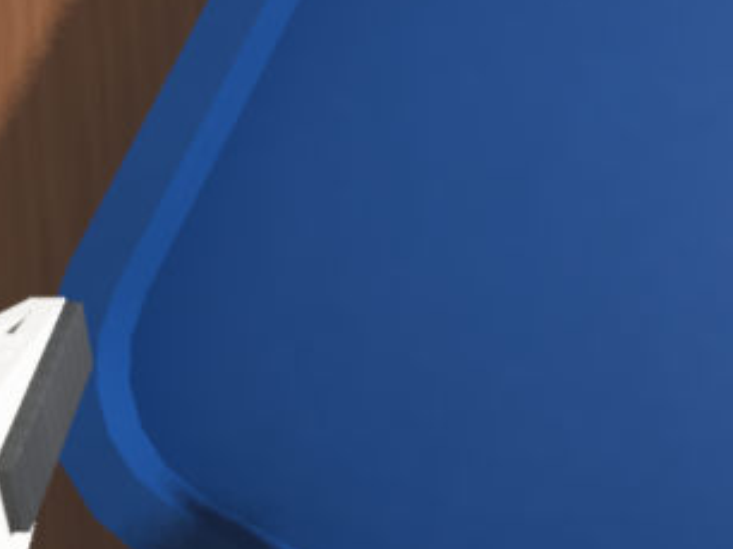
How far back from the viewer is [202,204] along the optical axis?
0.569 feet

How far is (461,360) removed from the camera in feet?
0.55

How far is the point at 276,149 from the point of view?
0.17 meters

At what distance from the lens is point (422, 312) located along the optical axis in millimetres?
168

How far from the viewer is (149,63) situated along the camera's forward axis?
0.18m

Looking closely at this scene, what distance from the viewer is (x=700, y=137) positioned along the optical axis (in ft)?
0.53

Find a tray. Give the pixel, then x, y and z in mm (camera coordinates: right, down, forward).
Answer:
(688, 99), at (46, -25, 163)

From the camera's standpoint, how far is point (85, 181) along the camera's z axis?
0.589 ft

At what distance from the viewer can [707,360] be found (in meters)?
0.16
